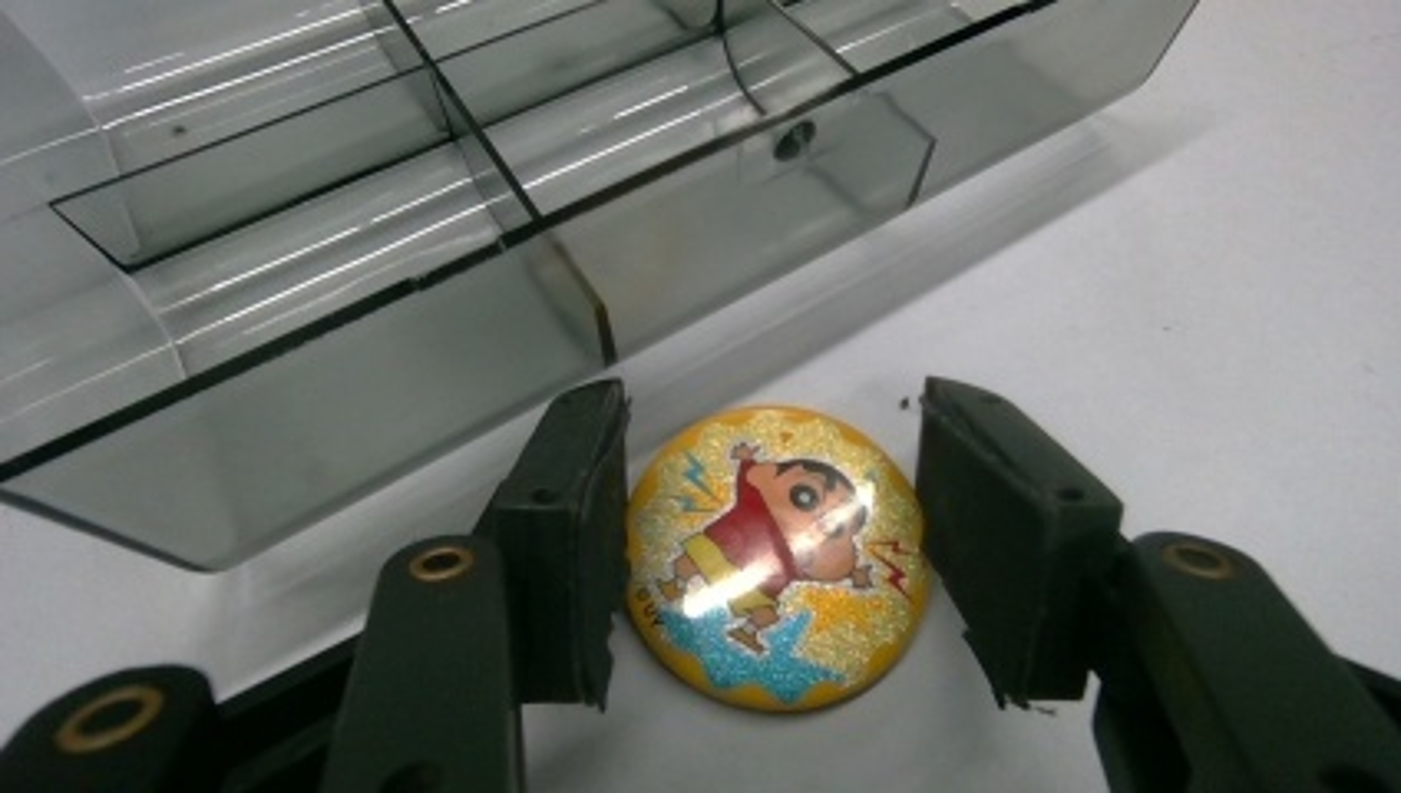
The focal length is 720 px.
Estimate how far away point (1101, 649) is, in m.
0.068
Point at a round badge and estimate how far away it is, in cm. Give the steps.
Position in the image: (774, 523)
Opposite edges: (779, 408), (779, 708)
Span in pixels = 708 - 408 = 300 px
Real span ≈ 3.7 cm
Depth = focal length · real span / span in pixels = 720 · 3.7 / 300 = 8.9 cm
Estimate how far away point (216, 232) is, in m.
0.125
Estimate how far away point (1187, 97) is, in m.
0.156
